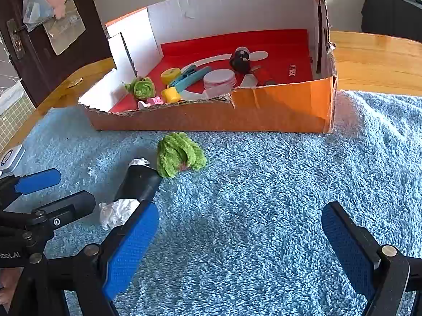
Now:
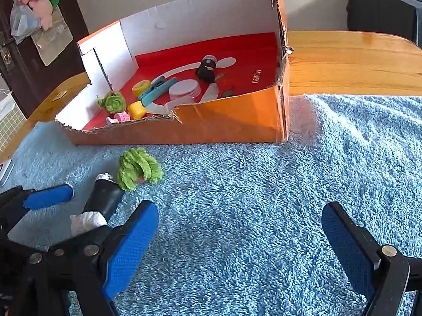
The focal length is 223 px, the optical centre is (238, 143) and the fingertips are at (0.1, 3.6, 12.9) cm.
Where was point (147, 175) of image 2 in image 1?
[191, 161]
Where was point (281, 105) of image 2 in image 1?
[333, 95]
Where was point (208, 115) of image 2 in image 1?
[262, 101]
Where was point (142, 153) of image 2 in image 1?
[185, 138]
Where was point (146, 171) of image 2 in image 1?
[191, 157]
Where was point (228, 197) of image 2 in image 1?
[281, 185]
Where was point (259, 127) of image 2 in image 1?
[309, 117]
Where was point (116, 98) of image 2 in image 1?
[145, 83]
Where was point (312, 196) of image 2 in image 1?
[362, 184]
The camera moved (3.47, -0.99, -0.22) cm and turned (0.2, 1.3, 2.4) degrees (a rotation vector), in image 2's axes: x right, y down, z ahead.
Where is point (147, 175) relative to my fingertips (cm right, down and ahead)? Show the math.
Same point in image 1: (191, 161)
Lens distortion: too large to triangulate
Estimated depth ≈ 16.6 cm
Right of the camera ≈ -7.3 cm
Down from the camera ≈ 2.6 cm
Offset = (right, down, depth) − fingertips = (-7.3, 2.6, 16.6) − (0.1, 3.6, 12.9) = (-7.4, -1.0, 3.7) cm
Would the fingertips close on that exact spot? no
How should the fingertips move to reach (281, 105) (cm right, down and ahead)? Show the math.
Same point in image 1: (333, 95)
Lens distortion: too large to triangulate
Estimated depth ≈ 15.4 cm
Right of the camera = (x − centre x) × depth ÷ focal length = (281 − 238) × 15.4 ÷ 223 = 3.0 cm
Down from the camera = (y − centre y) × depth ÷ focal length = (105 − 143) × 15.4 ÷ 223 = -2.6 cm
Offset = (right, down, depth) − fingertips = (3.0, -2.6, 15.4) − (0.1, 3.6, 12.9) = (2.9, -6.2, 2.5) cm
Would the fingertips close on that exact spot? no
